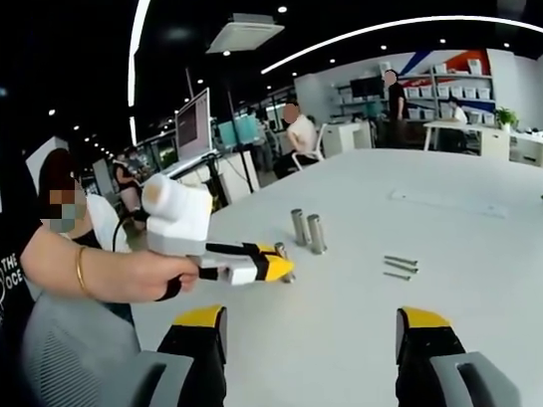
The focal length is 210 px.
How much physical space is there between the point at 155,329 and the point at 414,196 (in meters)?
0.59

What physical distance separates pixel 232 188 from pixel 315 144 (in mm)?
1183

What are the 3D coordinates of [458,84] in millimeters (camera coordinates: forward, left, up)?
(2807, -4121, 2933)

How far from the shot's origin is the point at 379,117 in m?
3.54

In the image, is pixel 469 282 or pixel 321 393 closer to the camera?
pixel 321 393

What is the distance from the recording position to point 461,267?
0.19 m

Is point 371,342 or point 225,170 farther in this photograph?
point 225,170

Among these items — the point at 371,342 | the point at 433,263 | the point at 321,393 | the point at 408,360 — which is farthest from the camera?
the point at 433,263

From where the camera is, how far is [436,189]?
1.376 feet

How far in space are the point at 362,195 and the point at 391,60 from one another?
19.726ft

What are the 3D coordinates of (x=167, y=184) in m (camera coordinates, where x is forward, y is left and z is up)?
(0.172, 0.092, 0.018)

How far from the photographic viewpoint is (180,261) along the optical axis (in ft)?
0.63

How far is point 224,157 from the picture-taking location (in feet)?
7.57

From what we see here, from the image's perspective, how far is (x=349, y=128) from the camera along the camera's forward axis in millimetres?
3432

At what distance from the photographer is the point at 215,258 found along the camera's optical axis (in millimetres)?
214

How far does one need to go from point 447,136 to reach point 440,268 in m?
3.97

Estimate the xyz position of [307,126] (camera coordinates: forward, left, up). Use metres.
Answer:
(2.520, -0.429, 0.972)

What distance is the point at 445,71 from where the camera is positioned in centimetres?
291.4

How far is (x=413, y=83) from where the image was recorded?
3.82 metres

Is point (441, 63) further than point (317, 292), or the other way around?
point (441, 63)

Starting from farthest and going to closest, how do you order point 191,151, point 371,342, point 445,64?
point 445,64 > point 191,151 > point 371,342

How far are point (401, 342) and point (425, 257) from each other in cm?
23.6

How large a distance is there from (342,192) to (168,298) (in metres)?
0.49
